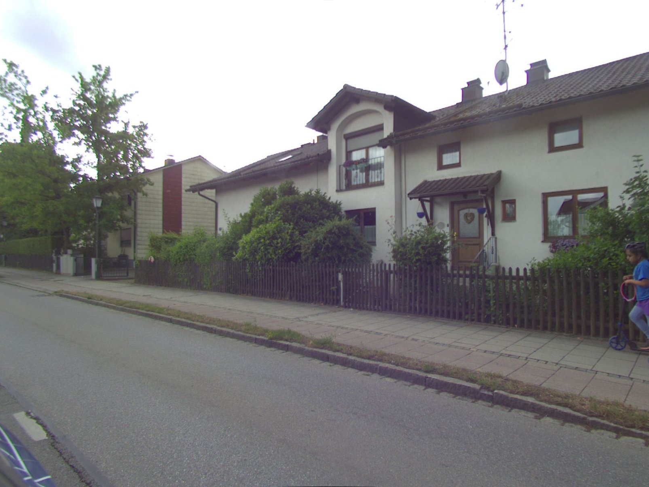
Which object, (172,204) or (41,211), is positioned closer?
(41,211)

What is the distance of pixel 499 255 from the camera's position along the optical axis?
11.3m

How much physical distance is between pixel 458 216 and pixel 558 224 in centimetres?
271

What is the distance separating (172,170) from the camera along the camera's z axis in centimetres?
3077

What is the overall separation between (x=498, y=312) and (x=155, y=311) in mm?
7304

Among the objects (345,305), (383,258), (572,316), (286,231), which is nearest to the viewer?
(572,316)

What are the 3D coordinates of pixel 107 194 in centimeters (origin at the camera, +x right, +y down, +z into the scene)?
(-1498, -332, 2819)

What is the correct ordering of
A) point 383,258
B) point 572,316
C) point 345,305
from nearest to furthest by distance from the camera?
1. point 572,316
2. point 345,305
3. point 383,258

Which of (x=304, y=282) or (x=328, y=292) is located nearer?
(x=328, y=292)

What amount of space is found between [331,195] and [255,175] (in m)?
3.98

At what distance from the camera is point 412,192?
13.3 metres

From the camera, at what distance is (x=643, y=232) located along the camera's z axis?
5777 millimetres

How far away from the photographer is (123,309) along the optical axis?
10131 millimetres

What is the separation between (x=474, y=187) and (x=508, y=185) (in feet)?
3.74

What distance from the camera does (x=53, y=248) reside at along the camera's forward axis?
87.1 feet

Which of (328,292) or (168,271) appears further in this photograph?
(168,271)

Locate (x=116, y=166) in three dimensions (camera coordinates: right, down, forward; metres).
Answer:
(-13.16, -4.74, 25.76)

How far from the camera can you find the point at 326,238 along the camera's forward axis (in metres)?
10.2

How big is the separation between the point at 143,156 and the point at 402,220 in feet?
71.4

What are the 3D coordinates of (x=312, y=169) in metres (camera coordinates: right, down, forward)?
(-0.46, -2.95, 16.51)

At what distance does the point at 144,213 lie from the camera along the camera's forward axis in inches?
1150

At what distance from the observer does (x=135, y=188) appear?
29004 millimetres

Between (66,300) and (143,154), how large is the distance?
1736 centimetres
